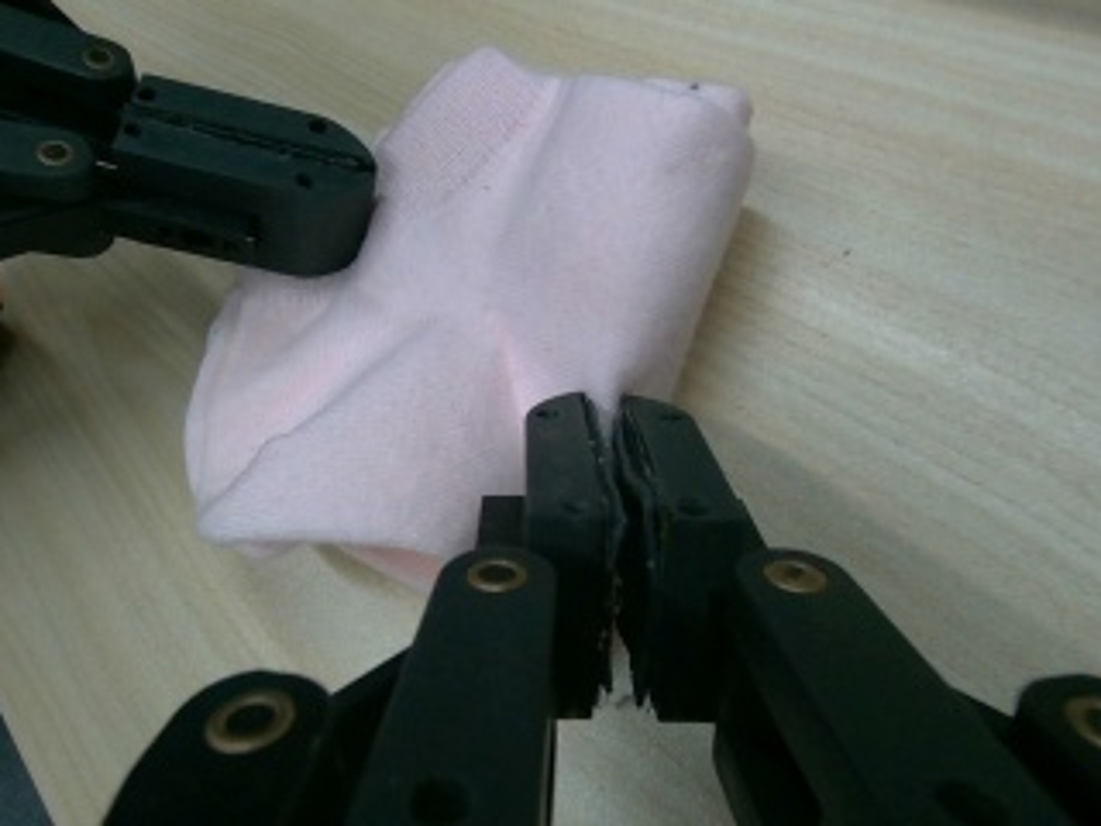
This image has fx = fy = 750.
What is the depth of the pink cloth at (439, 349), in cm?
9.7
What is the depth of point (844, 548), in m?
0.104
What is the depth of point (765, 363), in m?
0.118
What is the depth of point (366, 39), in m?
0.188
